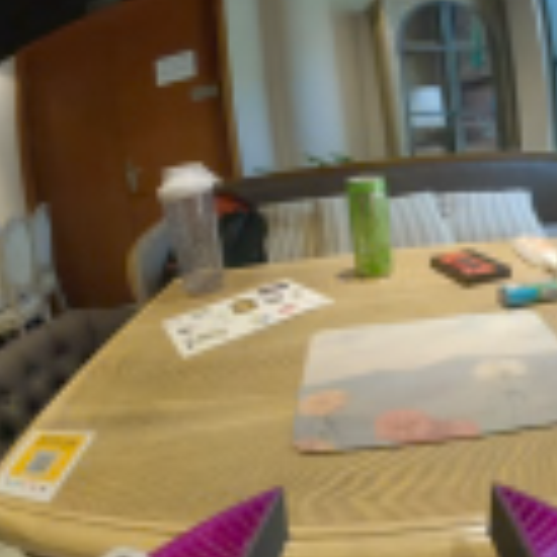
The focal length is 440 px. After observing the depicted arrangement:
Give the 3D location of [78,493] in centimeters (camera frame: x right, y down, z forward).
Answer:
(-18.0, 17.1, 31.4)

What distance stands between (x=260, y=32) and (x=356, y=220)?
114.17 inches

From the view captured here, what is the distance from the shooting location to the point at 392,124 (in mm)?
2675

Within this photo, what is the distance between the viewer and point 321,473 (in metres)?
0.293

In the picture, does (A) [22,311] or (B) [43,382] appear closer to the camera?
(B) [43,382]

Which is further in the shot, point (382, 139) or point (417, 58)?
point (382, 139)

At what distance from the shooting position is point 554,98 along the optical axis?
6.735 feet

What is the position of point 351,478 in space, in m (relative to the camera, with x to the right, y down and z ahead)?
(0.047, 0.137, 0.280)

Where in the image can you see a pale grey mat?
(448,377)

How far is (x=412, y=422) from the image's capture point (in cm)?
32.2

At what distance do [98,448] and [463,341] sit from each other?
38.2 cm

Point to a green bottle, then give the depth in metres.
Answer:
[367, 225], 0.650 metres

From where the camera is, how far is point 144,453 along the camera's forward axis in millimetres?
357

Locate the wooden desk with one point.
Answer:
(265, 478)

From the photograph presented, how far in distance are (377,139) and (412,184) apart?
59.75 inches

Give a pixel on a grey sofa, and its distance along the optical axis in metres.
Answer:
(417, 200), 1.521 metres

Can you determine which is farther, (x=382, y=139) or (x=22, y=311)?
(x=382, y=139)

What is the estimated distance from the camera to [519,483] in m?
0.232

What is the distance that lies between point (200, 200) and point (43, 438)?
0.434 meters

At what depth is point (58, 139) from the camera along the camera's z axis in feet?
10.793

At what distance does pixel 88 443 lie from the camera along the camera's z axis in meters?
0.388

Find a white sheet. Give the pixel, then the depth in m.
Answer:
[245,316], 0.620 m

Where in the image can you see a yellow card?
[43,458]
